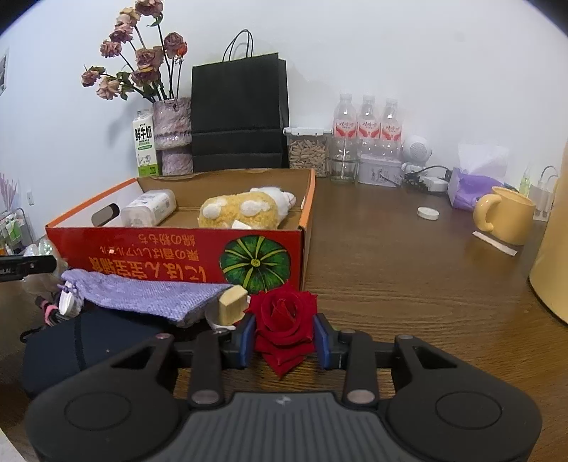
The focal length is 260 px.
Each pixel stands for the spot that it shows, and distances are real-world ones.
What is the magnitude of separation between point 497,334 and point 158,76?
0.825 meters

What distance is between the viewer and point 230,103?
58.1 cm

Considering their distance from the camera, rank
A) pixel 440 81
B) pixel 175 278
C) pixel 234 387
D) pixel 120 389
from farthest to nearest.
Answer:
pixel 440 81 → pixel 175 278 → pixel 234 387 → pixel 120 389

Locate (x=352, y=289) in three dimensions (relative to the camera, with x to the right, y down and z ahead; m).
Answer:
(0.065, 0.032, 0.249)

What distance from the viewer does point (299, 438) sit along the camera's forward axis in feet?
0.140

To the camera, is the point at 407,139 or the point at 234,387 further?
the point at 407,139

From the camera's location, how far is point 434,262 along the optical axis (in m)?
0.286

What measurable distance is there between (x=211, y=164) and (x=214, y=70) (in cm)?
26.4

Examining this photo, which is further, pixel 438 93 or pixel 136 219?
pixel 438 93

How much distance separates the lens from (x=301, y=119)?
2.201ft

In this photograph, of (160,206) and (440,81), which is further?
(440,81)

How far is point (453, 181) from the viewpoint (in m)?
0.490

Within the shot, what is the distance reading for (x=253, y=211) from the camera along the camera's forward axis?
29.8 centimetres

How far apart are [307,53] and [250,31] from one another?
186mm

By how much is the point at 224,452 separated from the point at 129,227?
224mm

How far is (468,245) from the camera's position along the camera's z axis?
0.324 m

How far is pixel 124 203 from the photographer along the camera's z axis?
0.385 metres

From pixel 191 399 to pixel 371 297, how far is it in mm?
209

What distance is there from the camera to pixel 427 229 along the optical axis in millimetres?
369

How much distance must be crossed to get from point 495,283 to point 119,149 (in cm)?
113.8

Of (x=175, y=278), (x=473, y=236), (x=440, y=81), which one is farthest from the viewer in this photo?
(x=440, y=81)

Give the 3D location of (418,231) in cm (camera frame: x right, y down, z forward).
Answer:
(20.0, -3.8, 36.1)

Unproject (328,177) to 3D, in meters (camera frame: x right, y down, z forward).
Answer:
(0.108, -0.197, 0.634)
